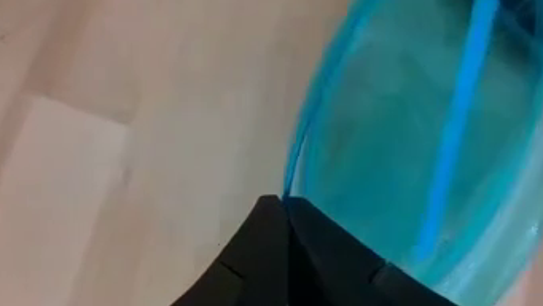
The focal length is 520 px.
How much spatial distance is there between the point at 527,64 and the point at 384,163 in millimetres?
95

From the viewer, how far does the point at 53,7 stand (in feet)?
0.66

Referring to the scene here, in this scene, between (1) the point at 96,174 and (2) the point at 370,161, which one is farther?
(2) the point at 370,161

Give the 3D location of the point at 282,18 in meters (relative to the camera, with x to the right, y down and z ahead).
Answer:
(0.005, -0.062, 0.232)

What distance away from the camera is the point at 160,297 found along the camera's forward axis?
0.20 meters

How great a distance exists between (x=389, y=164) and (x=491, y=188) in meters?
0.06

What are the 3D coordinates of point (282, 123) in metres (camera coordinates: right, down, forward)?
(0.005, -0.013, 0.227)

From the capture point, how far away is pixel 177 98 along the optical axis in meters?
0.21

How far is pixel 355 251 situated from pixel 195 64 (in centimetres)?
15.4

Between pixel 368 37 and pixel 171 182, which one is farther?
pixel 368 37

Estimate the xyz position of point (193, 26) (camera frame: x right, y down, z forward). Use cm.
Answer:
(-3.4, -5.5, 21.9)

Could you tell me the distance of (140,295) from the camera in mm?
202

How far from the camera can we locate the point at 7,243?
0.19 metres

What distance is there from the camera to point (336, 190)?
21.8 centimetres

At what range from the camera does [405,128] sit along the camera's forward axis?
0.23 metres

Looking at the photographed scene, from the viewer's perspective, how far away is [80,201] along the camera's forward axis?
0.651 ft

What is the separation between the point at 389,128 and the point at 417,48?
0.04m

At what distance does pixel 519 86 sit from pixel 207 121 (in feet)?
0.50

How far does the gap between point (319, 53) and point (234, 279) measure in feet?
0.59

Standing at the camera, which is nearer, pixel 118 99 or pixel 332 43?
pixel 118 99

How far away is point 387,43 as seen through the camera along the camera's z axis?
0.24m
